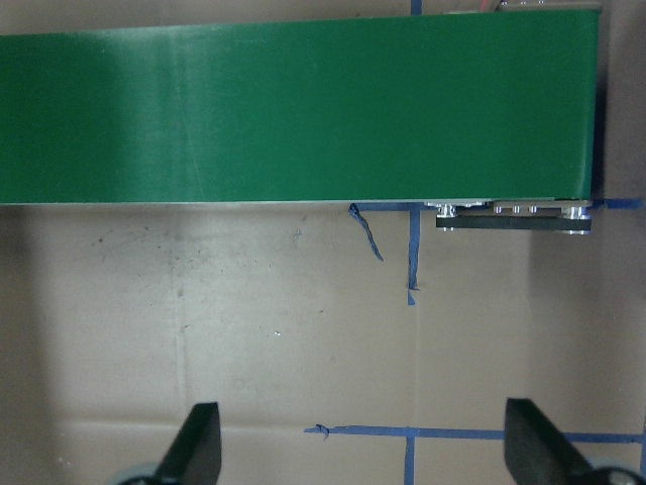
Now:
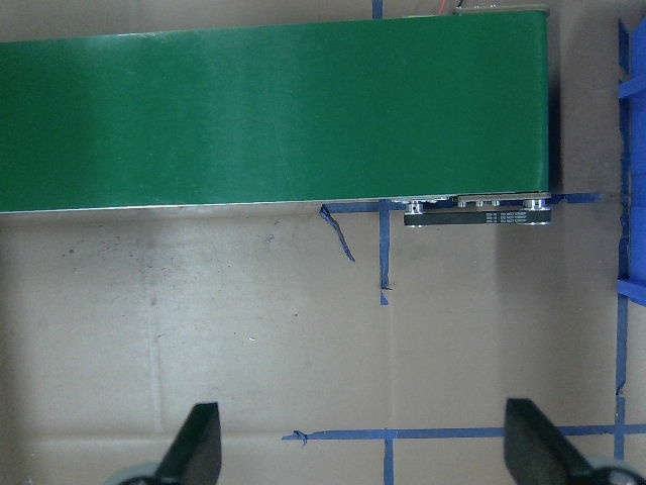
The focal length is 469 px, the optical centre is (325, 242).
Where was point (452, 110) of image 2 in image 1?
[492, 111]
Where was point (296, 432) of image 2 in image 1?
[318, 426]
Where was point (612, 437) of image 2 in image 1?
[639, 446]
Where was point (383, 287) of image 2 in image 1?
[410, 287]
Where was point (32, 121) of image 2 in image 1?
[64, 113]
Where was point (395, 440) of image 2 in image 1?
[417, 438]
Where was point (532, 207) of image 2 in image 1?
[571, 215]
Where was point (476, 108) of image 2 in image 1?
[518, 110]
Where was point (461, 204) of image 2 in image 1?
[497, 210]
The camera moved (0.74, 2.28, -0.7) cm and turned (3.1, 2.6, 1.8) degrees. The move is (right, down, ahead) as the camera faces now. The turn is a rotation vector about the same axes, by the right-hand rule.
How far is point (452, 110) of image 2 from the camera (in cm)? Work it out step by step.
Same point in image 1: (492, 111)
Lens distortion: small
Corrected for the turn = (492, 111) rotated by (-3.1, -2.6, -1.8) degrees = (463, 135)
Disparity in y = 135 − 110 = 25 px
Pixels from centre = 135 − 242 = -107 px
Depth = (focal length × move down − pixels from centre × move ahead) / disparity = (469 × 2.28 − (-107) × (-0.7)) / 25 = (1069.32 − 74.9) / 25 = 994.42 / 25 = 39.8 cm
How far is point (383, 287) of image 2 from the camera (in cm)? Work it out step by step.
Same point in image 1: (410, 287)
Lens distortion: small
Corrected for the turn = (410, 287) rotated by (-3.1, -2.6, -1.8) degrees = (390, 310)
Disparity in y = 310 − 287 = 23 px
Pixels from centre = 310 − 242 = 68 px
Depth = (focal length × move down − pixels from centre × move ahead) / disparity = (469 × 2.28 − 68 × (-0.7)) / 23 = (1069.32 − (-47.6)) / 23 = 1116.92 / 23 = 48.6 cm
